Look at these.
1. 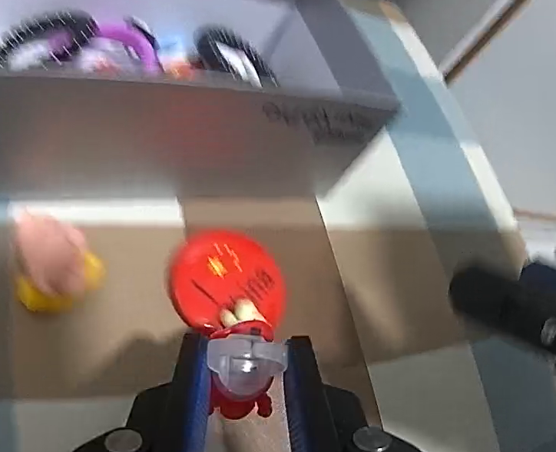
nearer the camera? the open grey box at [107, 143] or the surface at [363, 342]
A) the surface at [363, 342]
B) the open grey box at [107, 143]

B

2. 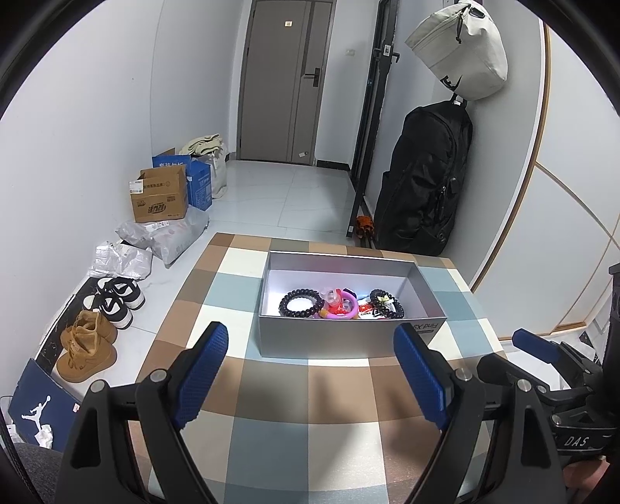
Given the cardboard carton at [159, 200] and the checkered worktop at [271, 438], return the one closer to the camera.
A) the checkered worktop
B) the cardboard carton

A

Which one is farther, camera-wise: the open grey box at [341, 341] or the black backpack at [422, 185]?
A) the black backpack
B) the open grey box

A

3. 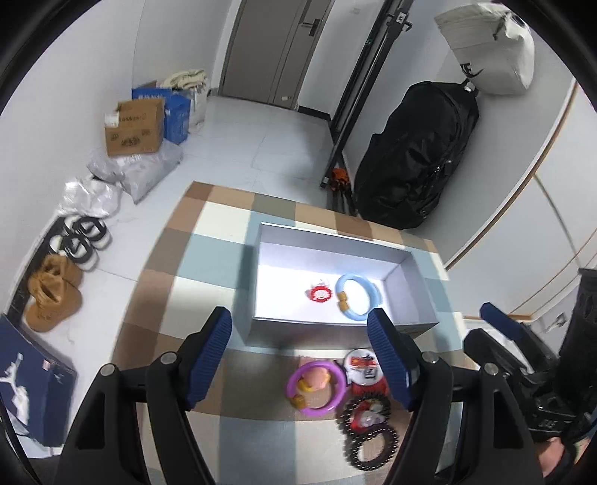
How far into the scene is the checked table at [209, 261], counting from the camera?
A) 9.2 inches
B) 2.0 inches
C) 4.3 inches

A

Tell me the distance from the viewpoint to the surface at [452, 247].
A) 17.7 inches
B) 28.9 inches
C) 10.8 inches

A

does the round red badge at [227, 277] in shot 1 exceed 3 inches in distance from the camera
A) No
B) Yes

B

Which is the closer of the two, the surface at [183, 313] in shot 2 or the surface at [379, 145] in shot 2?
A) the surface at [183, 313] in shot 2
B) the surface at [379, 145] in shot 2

A

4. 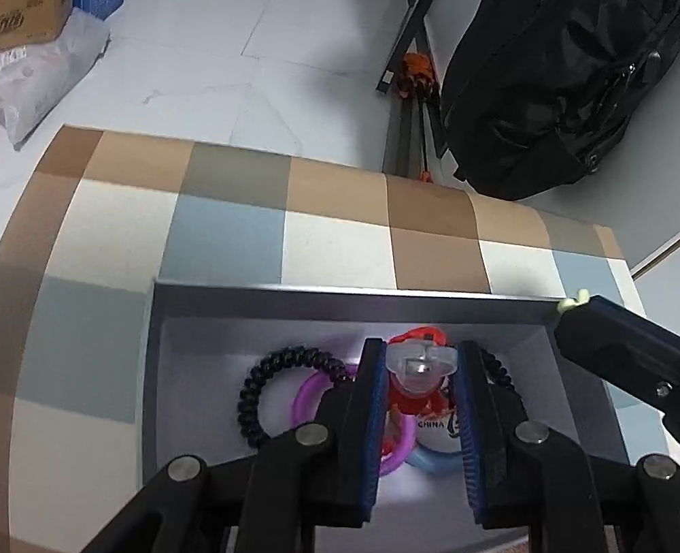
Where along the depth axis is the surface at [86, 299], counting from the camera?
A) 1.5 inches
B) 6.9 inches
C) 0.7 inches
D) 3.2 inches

B

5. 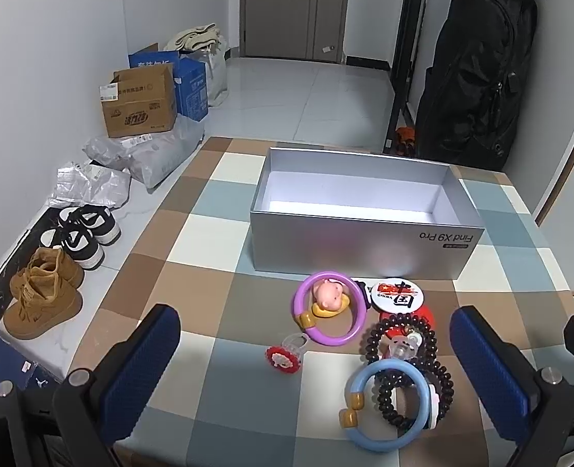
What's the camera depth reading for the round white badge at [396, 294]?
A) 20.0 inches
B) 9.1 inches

B

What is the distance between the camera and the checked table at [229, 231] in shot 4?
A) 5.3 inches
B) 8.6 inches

B

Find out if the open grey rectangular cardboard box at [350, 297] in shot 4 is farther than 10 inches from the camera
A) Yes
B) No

B

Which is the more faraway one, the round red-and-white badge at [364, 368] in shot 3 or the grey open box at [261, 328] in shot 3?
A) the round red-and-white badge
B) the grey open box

A

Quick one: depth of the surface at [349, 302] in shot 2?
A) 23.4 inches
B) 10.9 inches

B

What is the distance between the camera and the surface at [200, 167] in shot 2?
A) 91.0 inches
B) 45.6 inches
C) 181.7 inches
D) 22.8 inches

B

